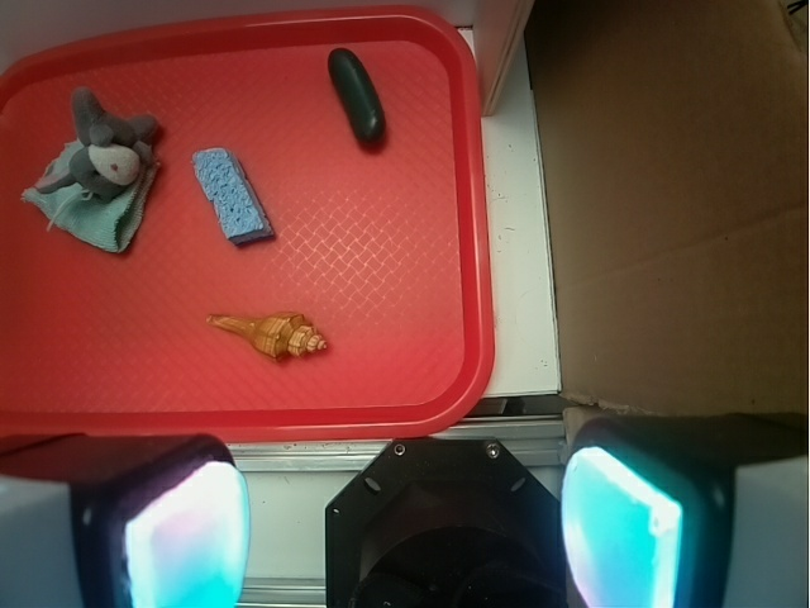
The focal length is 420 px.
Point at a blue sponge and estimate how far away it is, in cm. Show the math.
Pixel: (232, 194)
Endpoints: (208, 149), (252, 240)
Size in the image = √((252 − 208)² + (240 − 149)²) = 101 px
Real size ≈ 6.8 cm
Depth = focal length × real size / size in the image = 420 × 6.8 / 101 = 28.3 cm
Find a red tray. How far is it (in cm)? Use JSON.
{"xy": [380, 380], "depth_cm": 27.7}
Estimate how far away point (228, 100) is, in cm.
29.6
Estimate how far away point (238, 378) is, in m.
0.279
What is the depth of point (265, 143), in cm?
29.3
